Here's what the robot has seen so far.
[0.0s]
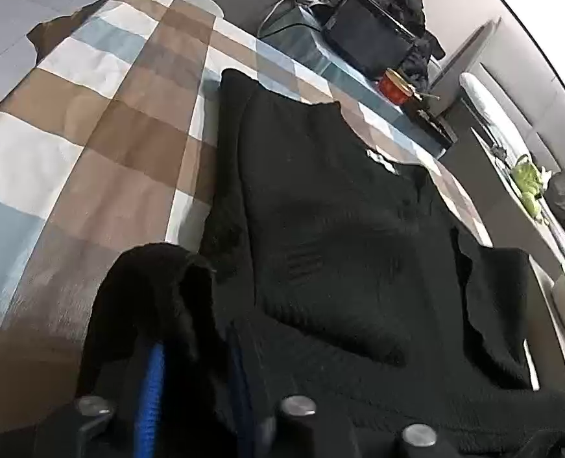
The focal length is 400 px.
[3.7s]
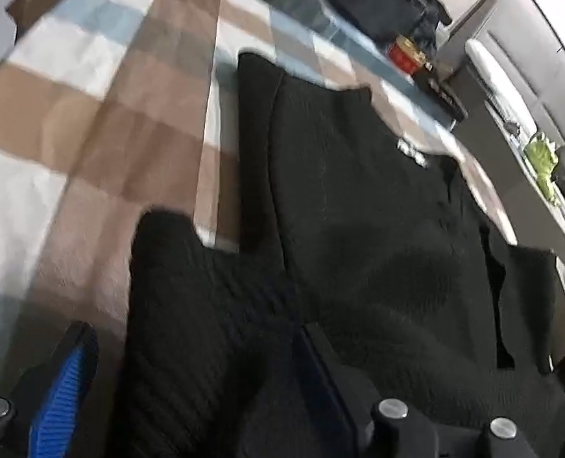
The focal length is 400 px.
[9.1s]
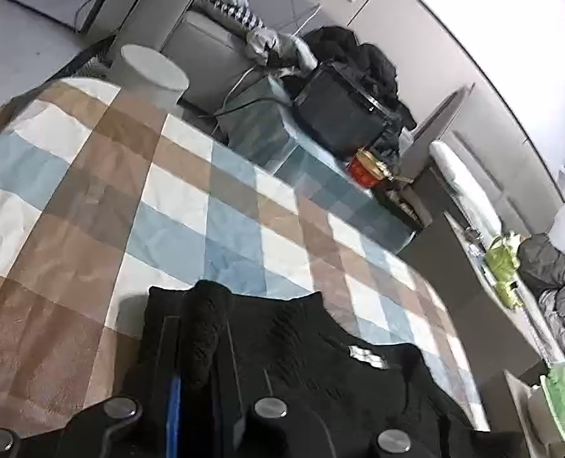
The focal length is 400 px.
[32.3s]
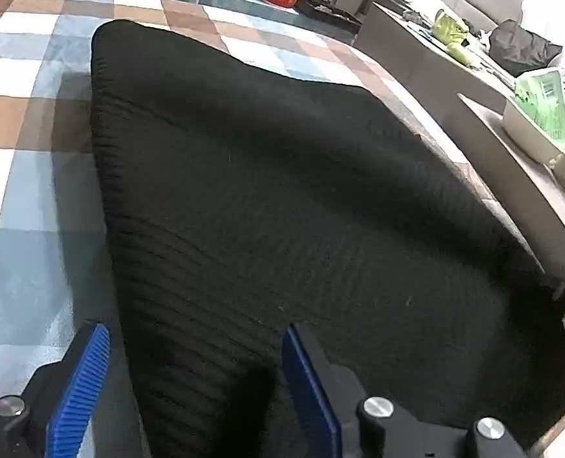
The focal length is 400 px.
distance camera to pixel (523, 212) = 18.9 inches
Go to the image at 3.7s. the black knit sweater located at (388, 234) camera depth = 11.4 inches
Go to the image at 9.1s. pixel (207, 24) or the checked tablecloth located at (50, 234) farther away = pixel (207, 24)
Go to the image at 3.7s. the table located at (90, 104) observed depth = 8.1 inches
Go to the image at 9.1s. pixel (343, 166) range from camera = 53.5 inches
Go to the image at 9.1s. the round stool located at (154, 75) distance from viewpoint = 55.0 inches
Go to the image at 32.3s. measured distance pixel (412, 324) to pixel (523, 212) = 15.4 inches
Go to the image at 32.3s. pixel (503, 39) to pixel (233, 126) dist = 129.7 inches
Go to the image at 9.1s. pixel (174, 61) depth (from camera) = 65.9 inches
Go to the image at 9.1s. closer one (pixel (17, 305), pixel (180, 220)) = pixel (17, 305)
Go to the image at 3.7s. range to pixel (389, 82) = 47.0 inches
